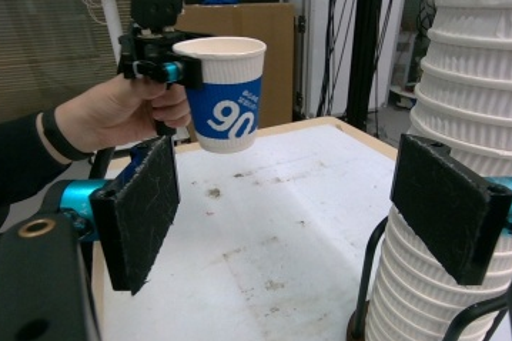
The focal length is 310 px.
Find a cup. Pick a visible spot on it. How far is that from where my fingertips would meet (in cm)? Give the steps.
Where the fingertips would meet: pixel (285, 188), depth ≈ 11.2 cm
Cup: pixel (224, 103), depth ≈ 25.8 cm
Forward = object depth − fingertip depth = 25.8 − 11.2 = 14.6 cm
Right of the fingertips ≈ -3.9 cm
Down from the fingertips ≈ -6.3 cm
Straight-line distance = √(forward² + right² + down²) = √(14.6² + (-3.9)² + (-6.3)²) = 16.4 cm
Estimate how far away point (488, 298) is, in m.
0.177
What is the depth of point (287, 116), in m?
2.256
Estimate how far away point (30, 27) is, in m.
2.018
